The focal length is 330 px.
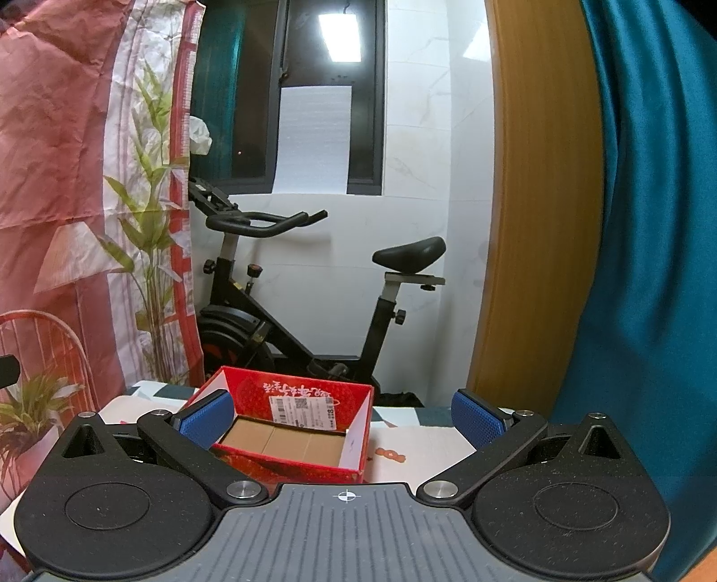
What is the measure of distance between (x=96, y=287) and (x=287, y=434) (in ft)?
1.747

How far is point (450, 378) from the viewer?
3.712 feet

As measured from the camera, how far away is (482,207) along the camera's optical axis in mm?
853

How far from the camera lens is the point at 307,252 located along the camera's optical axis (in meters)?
1.376

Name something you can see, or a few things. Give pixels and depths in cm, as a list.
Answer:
- red box (291, 430): 65.2 cm
- desk (426, 443): 62.7 cm

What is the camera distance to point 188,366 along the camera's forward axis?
1.021 metres

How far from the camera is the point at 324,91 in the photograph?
1.292 meters

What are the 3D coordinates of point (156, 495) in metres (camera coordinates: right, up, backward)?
(-0.035, -0.034, -0.049)

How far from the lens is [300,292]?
142.1cm

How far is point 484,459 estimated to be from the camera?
2.57 inches

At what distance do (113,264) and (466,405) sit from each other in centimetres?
81.0

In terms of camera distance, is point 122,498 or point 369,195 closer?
point 122,498

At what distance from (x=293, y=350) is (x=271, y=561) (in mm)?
1175

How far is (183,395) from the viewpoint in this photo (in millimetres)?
747

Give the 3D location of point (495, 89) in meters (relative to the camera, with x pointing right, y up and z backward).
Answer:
(0.379, 0.556, -0.630)

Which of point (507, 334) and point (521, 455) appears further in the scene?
point (507, 334)

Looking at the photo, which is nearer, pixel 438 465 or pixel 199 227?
pixel 438 465

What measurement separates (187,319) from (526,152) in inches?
42.97
